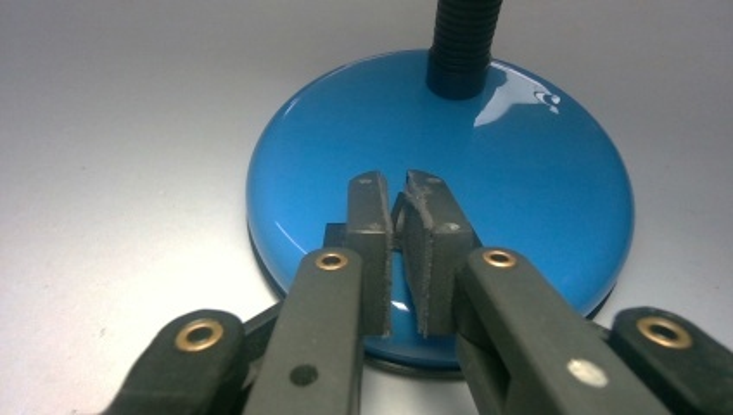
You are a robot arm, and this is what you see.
If I'm looking through this camera, how far away is point (208, 95)?
Options: 20 cm | 2 cm | 9 cm | 4 cm
20 cm
Is point (293, 175) in front of point (82, 197), as seen from the camera?
Options: No | Yes
Yes
Find the depth of point (471, 134).
Options: 26 cm | 14 cm
14 cm
Need the closer of point (31, 194) and point (726, 275) to the camera.
Options: point (31, 194) | point (726, 275)
point (726, 275)
Estimate how far from the lens point (142, 101) is.
Options: 6 cm | 3 cm | 19 cm | 11 cm
19 cm
